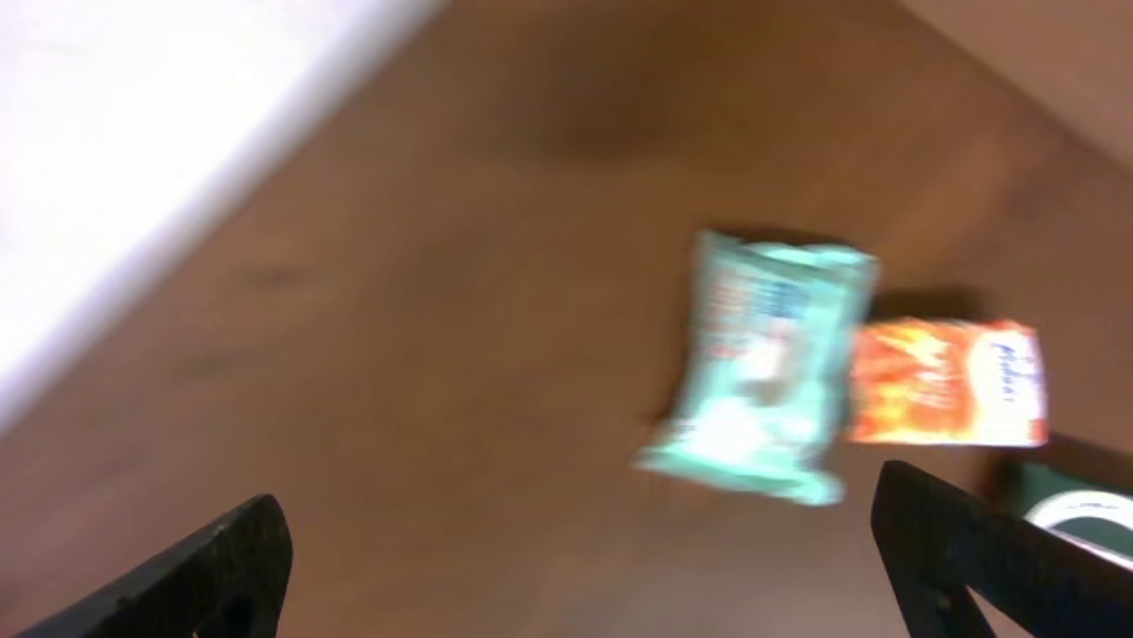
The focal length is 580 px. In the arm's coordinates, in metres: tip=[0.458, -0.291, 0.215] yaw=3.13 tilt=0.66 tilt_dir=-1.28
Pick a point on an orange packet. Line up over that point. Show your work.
Orange packet: at (937, 383)
Spot straight below the gripper: (657, 462)
Offset right in the image ≈ 0.137 m
Offset up in the image ≈ 0.040 m
Image right, in the arm's axes = (cos(yaw), sin(yaw)) = (cos(3.13), sin(3.13)) = (-1.000, 0.012)
Image up, in the arm's axes = (-sin(yaw), cos(yaw)) = (-0.012, -1.000)
Move = offset right × image right + offset up × image up = 0.137 × (-1.000, 0.012) + 0.040 × (-0.012, -1.000) = (-0.137, -0.038) m
Goal = tip + move = (0.458, -0.291) + (-0.137, -0.038) = (0.321, -0.329) m
Distance to move = √((-0.137)² + (-0.038)²) = 0.142 m
Lined up already (within 0.02 m)? 0.142 ≥ 0.02, so no
